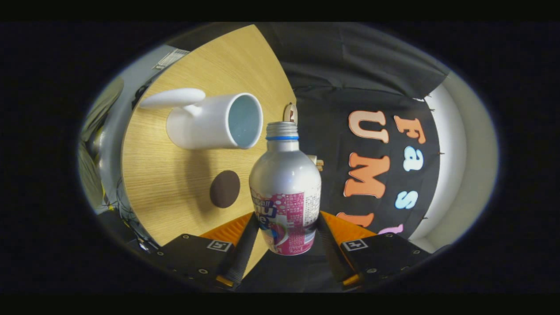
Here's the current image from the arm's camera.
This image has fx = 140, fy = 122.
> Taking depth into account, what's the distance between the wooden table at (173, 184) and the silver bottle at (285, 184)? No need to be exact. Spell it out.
fifteen centimetres
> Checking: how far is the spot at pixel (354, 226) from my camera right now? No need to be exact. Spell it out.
ten centimetres
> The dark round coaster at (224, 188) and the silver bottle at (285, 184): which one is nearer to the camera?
the silver bottle
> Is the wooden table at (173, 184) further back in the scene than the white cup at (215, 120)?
yep
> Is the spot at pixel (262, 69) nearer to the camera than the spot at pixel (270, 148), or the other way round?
the spot at pixel (270, 148)
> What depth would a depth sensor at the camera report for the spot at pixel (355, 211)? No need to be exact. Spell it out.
seventy-six centimetres
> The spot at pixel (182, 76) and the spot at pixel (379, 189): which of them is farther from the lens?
the spot at pixel (379, 189)
